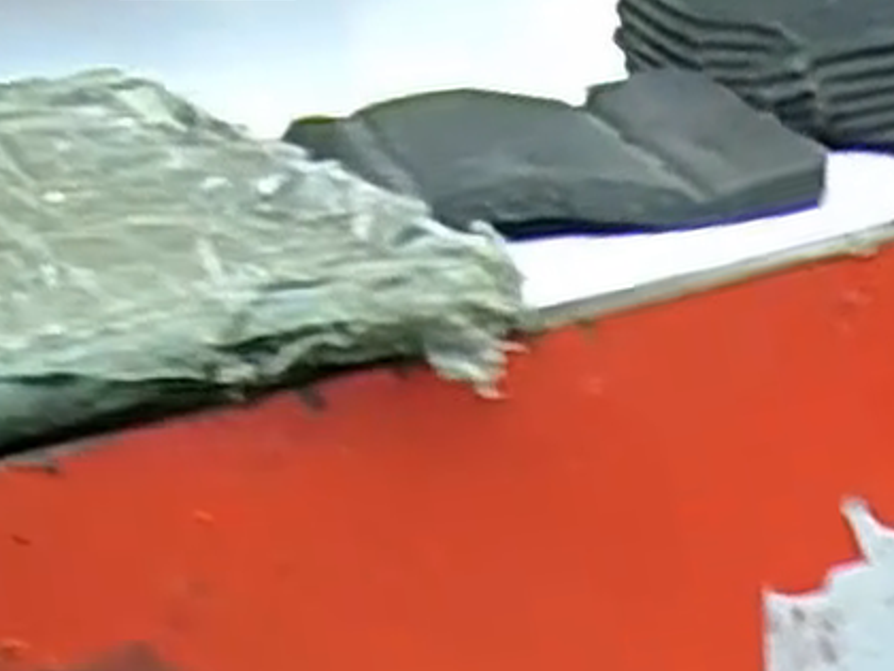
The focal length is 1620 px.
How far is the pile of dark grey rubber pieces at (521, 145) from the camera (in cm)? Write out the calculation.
Edge pixels: (284, 134), (823, 189)
Real span ≈ 12.5 cm
Span in pixels = √((823 − 284)² + (189 − 134)²) = 542 px
Depth = focal length × real span / span in pixels = 1620 × 12.5 / 542 = 37.4 cm
